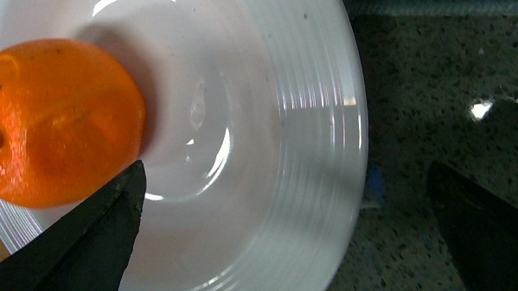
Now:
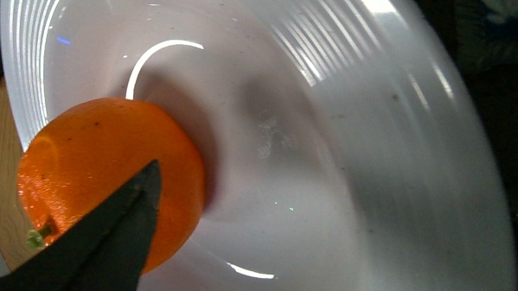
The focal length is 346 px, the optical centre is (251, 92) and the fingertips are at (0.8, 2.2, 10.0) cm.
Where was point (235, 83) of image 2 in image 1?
[185, 36]
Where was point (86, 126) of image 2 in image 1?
[48, 51]
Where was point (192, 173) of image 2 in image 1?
[136, 109]
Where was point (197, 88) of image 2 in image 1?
[149, 43]
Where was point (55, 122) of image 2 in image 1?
[16, 46]
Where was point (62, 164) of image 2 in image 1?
[23, 76]
